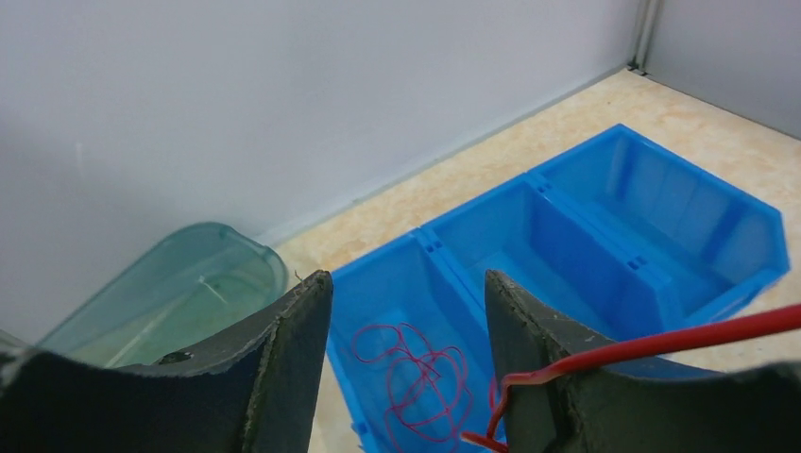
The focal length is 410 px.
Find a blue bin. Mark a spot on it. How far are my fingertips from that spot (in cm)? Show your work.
Where the fingertips would meet: pixel (407, 279), depth: about 14.9 cm
Blue bin: pixel (699, 230), depth: about 48.0 cm
Ahead = object depth - fingertip depth = 48.0 - 14.9 = 33.1 cm
Right of the fingertips: about 34.8 cm
Down from the fingertips: about -1.4 cm
Straight-line distance = sqrt(ahead^2 + right^2 + down^2) = sqrt(33.1^2 + 34.8^2 + (-1.4)^2) = 48.0 cm
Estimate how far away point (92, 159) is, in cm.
49.9
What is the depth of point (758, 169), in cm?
58.0
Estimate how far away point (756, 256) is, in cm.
43.0
